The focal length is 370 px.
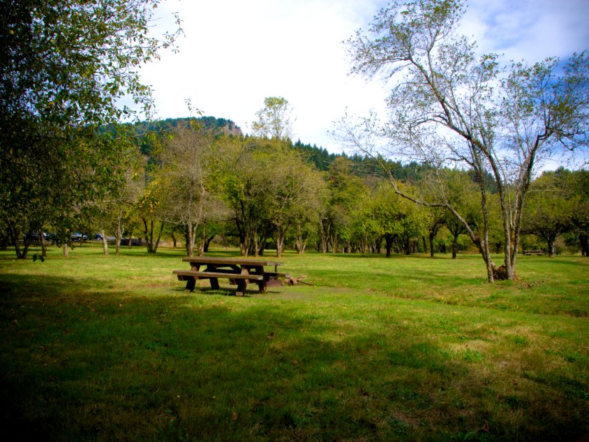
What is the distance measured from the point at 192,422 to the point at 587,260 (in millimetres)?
45925

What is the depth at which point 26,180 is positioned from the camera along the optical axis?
30.4 feet

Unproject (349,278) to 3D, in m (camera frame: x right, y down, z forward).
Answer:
(2.69, 2.82, 18.15)

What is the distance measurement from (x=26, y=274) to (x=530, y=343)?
18.3 meters

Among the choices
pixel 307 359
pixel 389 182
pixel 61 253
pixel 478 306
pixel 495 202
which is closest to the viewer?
pixel 307 359

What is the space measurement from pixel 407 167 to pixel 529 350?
513 inches

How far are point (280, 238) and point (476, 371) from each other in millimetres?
36947

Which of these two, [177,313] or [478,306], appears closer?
[177,313]

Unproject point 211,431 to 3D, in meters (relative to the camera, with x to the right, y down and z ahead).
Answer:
(-0.84, 2.14, 3.77)

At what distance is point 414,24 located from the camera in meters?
17.2

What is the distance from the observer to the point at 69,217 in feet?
30.4

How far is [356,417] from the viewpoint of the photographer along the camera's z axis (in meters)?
4.14

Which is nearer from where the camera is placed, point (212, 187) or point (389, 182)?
point (389, 182)

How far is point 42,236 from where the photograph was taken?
2139 centimetres

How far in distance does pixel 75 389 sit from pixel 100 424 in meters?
1.02

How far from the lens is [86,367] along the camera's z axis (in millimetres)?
5313

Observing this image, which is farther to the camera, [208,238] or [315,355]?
[208,238]

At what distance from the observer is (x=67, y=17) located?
339 inches

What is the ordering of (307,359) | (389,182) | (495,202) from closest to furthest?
(307,359)
(389,182)
(495,202)

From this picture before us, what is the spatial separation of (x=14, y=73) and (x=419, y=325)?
33.8 feet

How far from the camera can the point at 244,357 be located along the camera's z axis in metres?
5.85

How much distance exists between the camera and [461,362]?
597 cm

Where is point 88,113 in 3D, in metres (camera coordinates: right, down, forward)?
(-4.64, -2.43, 8.31)
